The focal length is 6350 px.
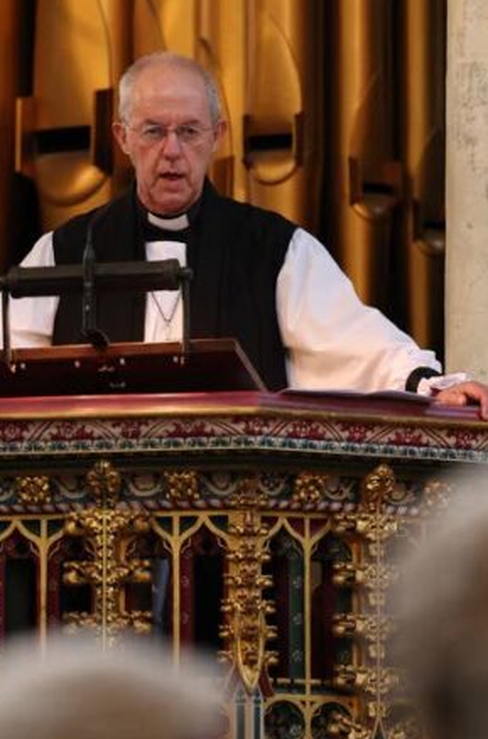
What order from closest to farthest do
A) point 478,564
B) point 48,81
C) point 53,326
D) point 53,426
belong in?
point 478,564
point 53,426
point 53,326
point 48,81

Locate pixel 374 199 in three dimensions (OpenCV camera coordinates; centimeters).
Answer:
(28, -37, 1380)

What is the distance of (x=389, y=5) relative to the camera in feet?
46.4

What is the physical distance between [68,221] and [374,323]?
1.10 meters

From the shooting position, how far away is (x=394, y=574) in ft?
30.9

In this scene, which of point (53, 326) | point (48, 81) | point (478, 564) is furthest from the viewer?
point (48, 81)

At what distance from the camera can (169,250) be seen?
11889mm

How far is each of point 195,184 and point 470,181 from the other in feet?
4.41

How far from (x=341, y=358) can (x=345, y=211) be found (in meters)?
2.29

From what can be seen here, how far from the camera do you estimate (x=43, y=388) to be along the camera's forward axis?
951cm

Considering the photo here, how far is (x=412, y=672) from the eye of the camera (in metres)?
3.96

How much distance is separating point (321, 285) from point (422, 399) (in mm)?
2197

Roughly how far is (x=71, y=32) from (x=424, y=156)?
2.85 feet

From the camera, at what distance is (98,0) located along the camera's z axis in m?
14.1

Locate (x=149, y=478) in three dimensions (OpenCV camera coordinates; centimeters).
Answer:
(-14, 16, 923)

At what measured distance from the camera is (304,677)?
9289mm

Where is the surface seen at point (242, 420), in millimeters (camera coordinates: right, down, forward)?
(-2, 74, 9126)

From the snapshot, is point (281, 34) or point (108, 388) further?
point (281, 34)

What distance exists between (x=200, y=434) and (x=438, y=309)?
473cm

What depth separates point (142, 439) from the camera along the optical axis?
30.1 feet

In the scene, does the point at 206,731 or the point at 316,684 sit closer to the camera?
the point at 206,731

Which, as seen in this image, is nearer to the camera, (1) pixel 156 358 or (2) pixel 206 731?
(2) pixel 206 731

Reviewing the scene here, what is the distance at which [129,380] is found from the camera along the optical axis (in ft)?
30.9
